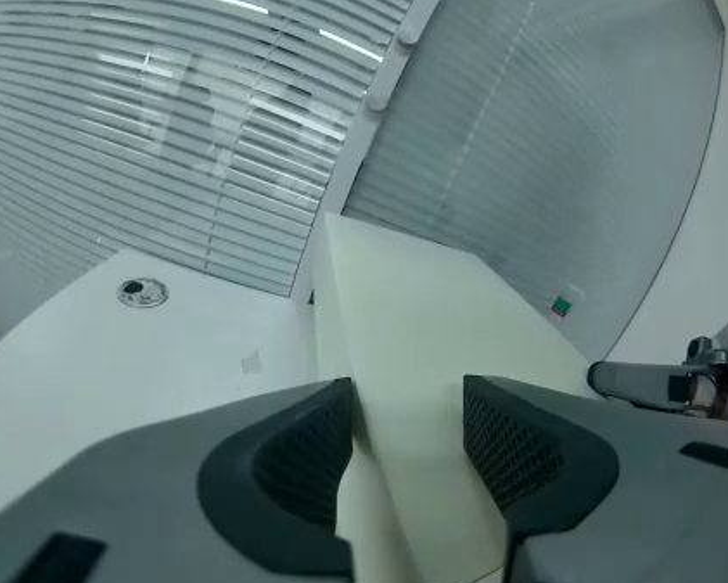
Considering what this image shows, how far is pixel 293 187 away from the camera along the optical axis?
381 millimetres

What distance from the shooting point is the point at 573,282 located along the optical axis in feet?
1.833

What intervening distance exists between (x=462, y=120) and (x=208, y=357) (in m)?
0.495

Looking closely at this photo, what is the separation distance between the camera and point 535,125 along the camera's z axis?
36.3cm

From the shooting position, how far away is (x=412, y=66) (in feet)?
1.002

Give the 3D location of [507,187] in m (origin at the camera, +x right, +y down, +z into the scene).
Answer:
(0.268, -0.193, 0.419)

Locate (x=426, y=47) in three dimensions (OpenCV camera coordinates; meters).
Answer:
(0.082, -0.371, 0.291)

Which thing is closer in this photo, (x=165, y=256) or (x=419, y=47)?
(x=419, y=47)

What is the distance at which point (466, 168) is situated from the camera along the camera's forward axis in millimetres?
395

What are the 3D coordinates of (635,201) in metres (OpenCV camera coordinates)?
(0.750, -0.231, 0.467)

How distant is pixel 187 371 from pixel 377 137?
0.392 meters

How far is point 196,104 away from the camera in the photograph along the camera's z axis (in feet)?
0.999

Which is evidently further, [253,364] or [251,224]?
[251,224]

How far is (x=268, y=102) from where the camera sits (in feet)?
1.040

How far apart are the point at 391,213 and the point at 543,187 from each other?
0.326 m

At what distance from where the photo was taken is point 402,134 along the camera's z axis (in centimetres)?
35.9

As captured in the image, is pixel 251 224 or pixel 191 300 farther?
pixel 251 224

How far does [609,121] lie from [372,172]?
0.574 meters

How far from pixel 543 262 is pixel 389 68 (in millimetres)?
513

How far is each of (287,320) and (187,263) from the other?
0.201 m

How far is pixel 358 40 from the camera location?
28.0cm
